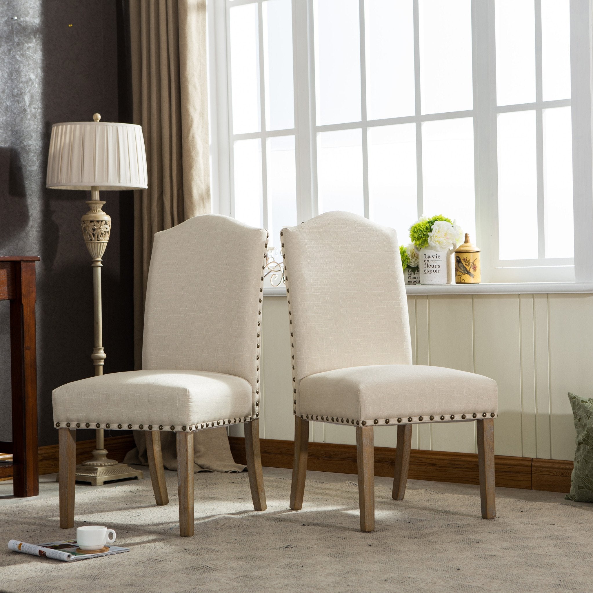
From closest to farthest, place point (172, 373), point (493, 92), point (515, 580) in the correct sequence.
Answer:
point (515, 580) → point (172, 373) → point (493, 92)

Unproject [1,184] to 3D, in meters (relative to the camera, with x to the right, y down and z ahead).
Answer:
(-1.21, -0.46, 6.02)

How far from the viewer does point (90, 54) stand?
6739 millimetres

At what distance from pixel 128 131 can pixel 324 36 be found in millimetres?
1042

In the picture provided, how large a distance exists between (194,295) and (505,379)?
1290mm

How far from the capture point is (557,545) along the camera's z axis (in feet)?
12.9

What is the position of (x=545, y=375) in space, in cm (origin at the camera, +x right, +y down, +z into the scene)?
(90, 29, 530)

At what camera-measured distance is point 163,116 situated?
6550mm

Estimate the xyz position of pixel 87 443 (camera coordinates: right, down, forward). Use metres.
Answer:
(-0.93, 0.65, 6.50)

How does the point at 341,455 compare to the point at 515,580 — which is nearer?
the point at 515,580

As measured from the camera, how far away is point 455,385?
14.1ft

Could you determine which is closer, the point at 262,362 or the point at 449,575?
the point at 449,575

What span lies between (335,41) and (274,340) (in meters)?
1.33

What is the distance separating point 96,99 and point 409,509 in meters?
2.89

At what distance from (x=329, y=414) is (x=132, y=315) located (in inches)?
109

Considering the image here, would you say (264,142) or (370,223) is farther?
(264,142)

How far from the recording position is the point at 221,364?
4742 mm

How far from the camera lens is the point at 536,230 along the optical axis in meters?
5.55

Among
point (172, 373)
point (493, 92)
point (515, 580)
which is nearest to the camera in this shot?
point (515, 580)

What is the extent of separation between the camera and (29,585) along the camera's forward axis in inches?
135

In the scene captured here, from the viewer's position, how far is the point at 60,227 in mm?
6454

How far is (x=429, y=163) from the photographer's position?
19.5 ft

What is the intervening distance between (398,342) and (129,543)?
128cm
